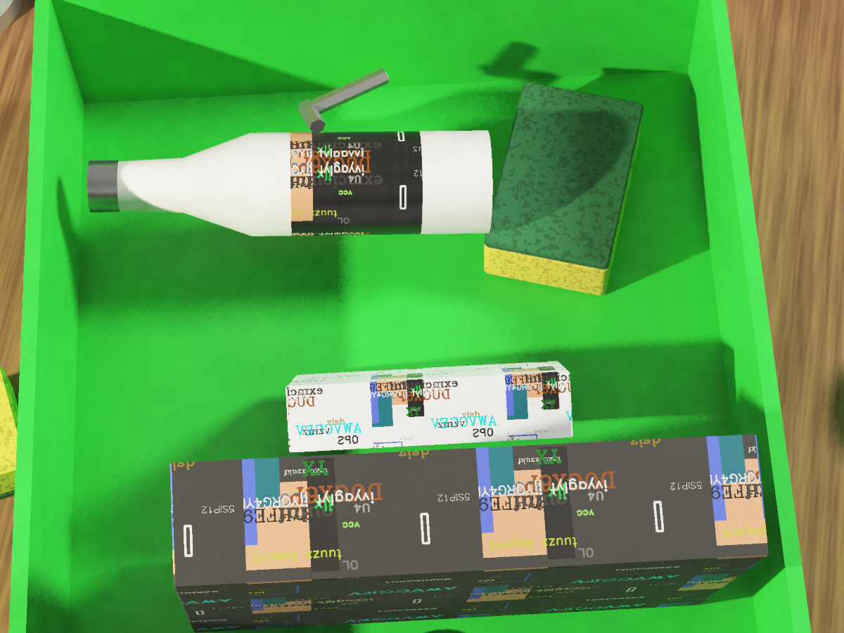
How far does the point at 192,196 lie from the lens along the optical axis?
3.972 feet

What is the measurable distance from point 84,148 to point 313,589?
0.416 m

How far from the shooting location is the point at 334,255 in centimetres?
128.5

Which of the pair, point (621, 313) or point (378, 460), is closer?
point (378, 460)

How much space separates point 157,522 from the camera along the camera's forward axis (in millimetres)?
1211

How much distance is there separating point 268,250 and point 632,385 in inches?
9.30

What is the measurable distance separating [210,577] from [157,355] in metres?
0.295

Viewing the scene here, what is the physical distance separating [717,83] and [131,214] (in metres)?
0.366

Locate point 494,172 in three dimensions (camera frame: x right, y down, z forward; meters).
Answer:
(0.045, -0.089, 1.308)

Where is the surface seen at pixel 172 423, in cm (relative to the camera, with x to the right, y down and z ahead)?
(-14.6, 6.3, 123.8)

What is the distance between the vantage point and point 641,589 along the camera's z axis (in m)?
1.099

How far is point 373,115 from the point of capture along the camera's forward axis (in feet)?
4.361

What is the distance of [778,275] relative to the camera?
127.5 cm

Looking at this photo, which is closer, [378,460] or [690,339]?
[378,460]

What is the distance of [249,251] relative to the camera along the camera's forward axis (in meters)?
1.288

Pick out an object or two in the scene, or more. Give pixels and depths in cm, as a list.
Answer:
- box (429,406): 114.1 cm

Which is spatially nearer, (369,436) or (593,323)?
(369,436)

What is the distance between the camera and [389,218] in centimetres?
121.3
